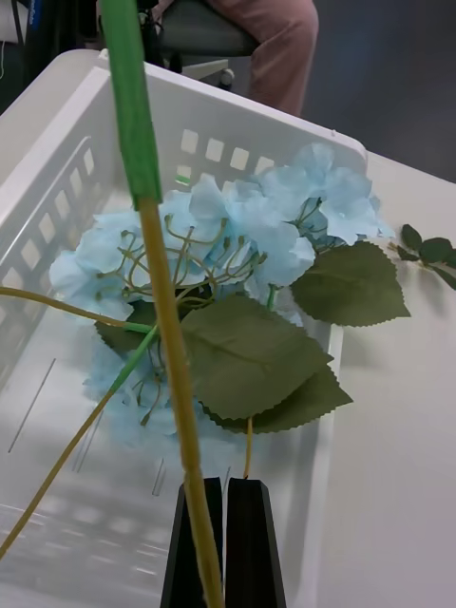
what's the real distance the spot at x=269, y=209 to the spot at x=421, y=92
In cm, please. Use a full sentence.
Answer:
The spot at x=421, y=92 lies at a distance from the spot at x=269, y=209 of about 235 cm.
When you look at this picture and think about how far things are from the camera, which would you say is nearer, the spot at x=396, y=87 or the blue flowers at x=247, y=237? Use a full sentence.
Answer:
Of the spot at x=396, y=87 and the blue flowers at x=247, y=237, the shallower in depth is the blue flowers at x=247, y=237.
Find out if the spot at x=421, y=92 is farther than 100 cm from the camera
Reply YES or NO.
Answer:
YES
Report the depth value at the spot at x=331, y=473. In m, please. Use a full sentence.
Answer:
The camera sees the spot at x=331, y=473 at a depth of 0.31 m.
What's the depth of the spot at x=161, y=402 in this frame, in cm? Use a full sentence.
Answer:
The depth of the spot at x=161, y=402 is 28 cm.
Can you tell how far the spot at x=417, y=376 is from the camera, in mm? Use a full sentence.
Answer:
The range from the camera to the spot at x=417, y=376 is 374 mm.
